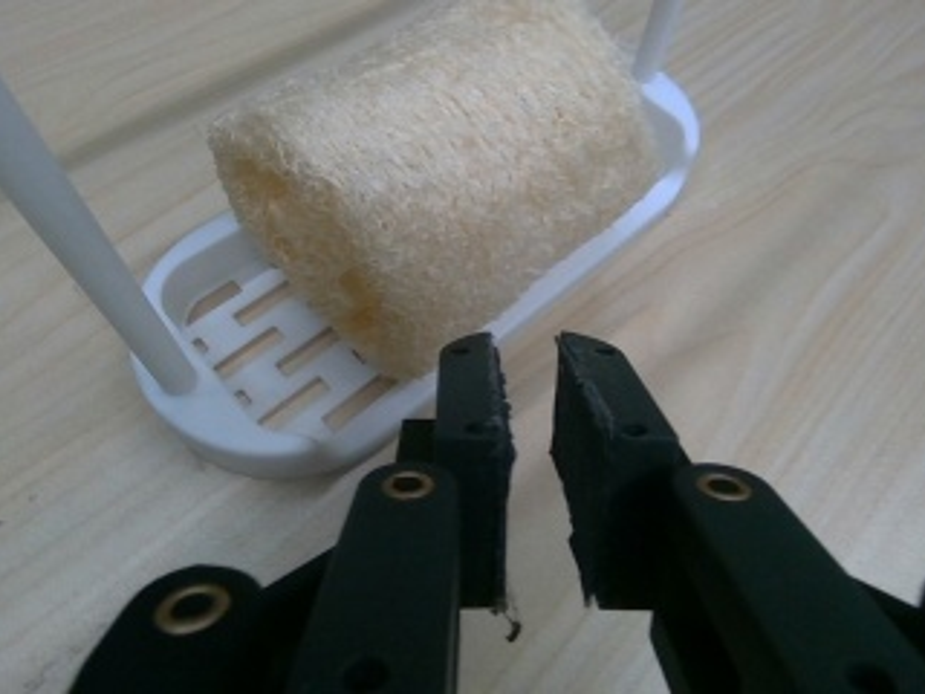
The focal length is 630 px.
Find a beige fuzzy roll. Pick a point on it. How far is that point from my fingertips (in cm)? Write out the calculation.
Where the fingertips would meet: pixel (524, 389), depth ≈ 11.4 cm
Beige fuzzy roll: pixel (426, 169), depth ≈ 10.9 cm
Ahead = object depth - fingertip depth = 10.9 - 11.4 = -0.5 cm
Right of the fingertips ≈ -1.7 cm
Down from the fingertips ≈ -3.8 cm
Straight-line distance = √(ahead² + right² + down²) = √((-0.5)² + (-1.7)² + (-3.8)²) = 4.2 cm
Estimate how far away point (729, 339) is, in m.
0.166
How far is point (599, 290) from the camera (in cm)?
17.0
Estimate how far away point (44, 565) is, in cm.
12.7
